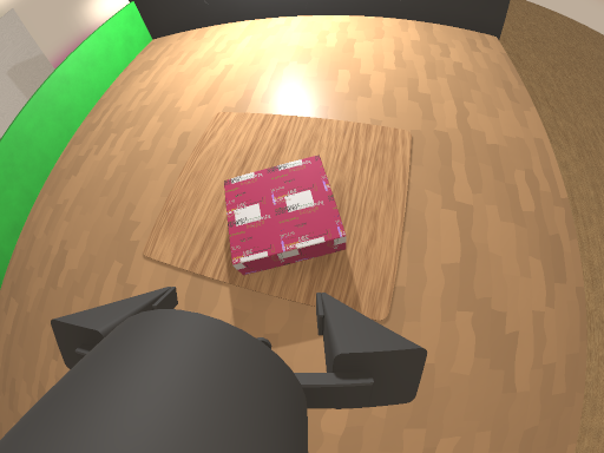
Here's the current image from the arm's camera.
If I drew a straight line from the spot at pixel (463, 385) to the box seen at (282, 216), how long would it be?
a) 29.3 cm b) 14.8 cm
a
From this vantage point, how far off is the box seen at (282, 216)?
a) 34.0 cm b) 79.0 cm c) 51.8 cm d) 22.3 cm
a
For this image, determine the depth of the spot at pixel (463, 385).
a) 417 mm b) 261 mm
b
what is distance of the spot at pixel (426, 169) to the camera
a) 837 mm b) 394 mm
b
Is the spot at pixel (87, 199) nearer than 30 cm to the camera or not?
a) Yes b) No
b
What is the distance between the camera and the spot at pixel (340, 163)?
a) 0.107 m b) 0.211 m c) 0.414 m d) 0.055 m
c
